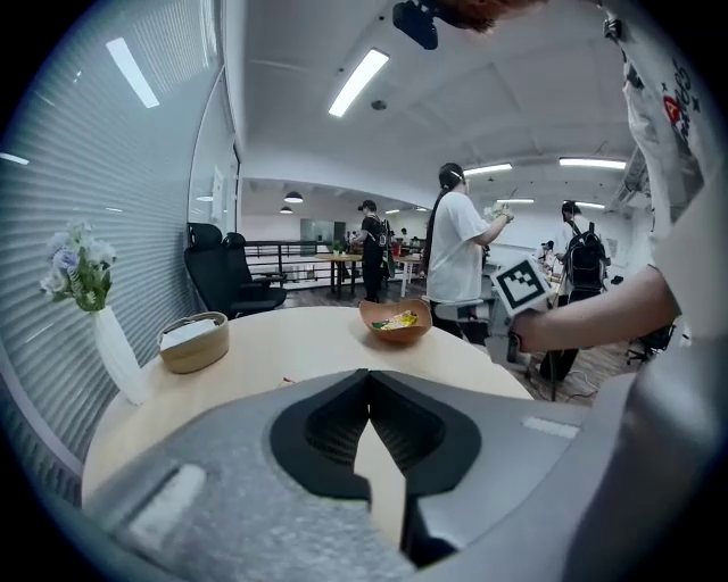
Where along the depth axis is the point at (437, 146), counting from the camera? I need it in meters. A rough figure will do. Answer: Around 2.84 m
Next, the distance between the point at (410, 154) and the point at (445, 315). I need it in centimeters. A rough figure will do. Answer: Around 436 cm
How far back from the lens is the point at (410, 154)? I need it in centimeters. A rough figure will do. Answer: Around 324 cm
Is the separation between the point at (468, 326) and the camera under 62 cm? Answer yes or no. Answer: Yes
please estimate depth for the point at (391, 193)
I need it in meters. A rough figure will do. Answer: Around 3.68 m
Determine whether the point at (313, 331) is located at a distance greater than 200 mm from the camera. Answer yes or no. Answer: Yes
